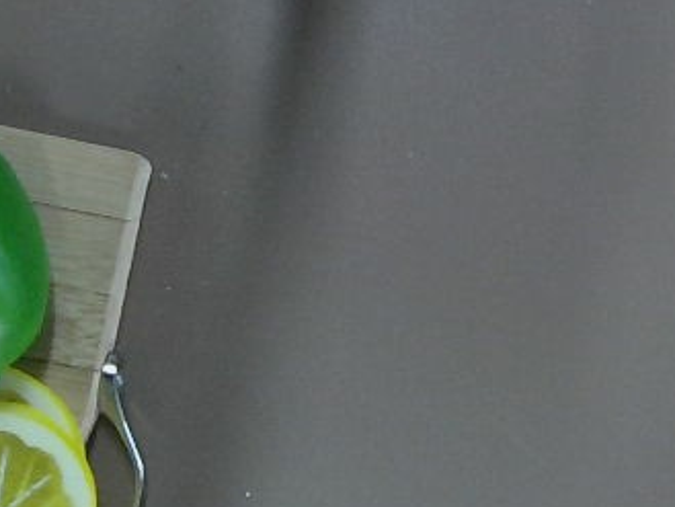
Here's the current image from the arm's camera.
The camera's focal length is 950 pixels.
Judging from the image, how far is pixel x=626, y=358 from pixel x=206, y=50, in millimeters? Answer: 167
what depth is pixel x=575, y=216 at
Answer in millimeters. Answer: 304
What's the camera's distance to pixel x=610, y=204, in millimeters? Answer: 304
